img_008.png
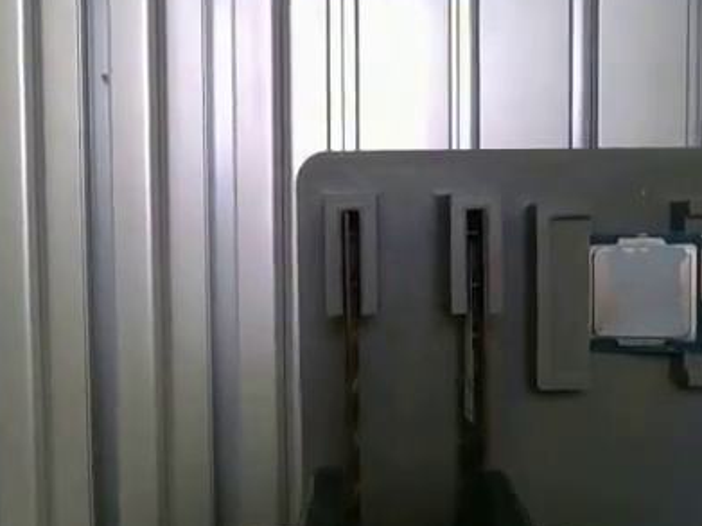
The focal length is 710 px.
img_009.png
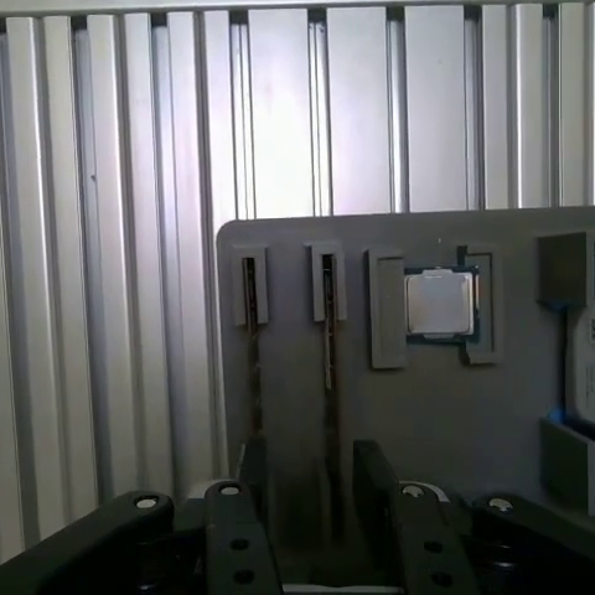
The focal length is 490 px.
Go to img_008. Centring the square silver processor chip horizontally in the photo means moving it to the left.
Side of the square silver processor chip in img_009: right.
